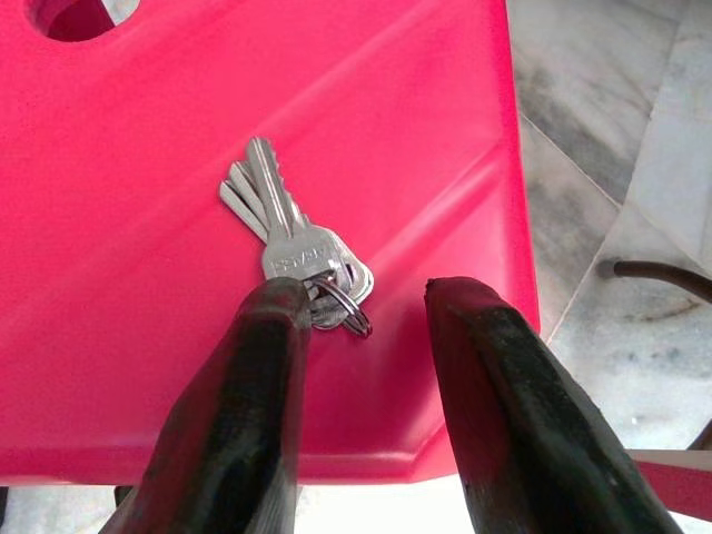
pixel <105, 150> z-depth (m): 0.124
pixel <193, 96> z-depth (m): 0.128
pixel <83, 423> z-depth (m): 0.097
pixel <429, 387> z-depth (m): 0.104
pixel <10, 49> z-depth (m): 0.126
pixel <338, 247> z-depth (m): 0.109
pixel <21, 137> distance to camera (m): 0.122
